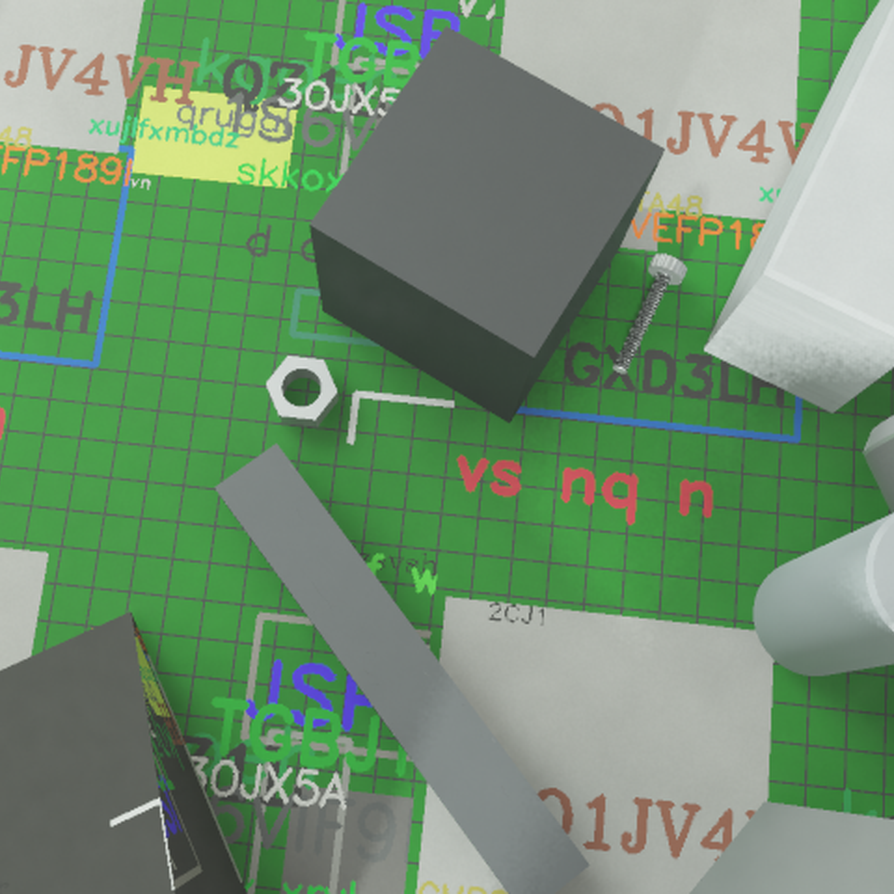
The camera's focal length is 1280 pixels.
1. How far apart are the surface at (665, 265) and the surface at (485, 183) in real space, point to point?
70mm
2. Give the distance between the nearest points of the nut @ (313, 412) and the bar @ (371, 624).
10mm
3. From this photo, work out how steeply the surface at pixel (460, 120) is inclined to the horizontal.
0°
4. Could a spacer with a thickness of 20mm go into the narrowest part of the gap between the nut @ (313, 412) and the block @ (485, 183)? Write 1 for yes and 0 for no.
0
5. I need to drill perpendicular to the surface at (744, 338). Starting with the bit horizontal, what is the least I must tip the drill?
0°
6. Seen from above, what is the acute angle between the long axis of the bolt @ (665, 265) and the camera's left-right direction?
64°
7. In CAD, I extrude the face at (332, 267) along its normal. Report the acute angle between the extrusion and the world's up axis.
90°
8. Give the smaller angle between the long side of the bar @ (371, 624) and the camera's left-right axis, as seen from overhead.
53°
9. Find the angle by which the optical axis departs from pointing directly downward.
13°
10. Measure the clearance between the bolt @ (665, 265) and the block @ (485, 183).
9mm
